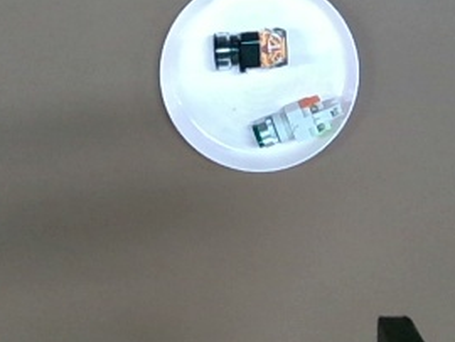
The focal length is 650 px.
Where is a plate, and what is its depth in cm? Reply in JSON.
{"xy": [214, 106], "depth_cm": 62.9}
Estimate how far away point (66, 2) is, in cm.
62.3
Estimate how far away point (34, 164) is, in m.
0.65
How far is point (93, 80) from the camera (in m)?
0.63
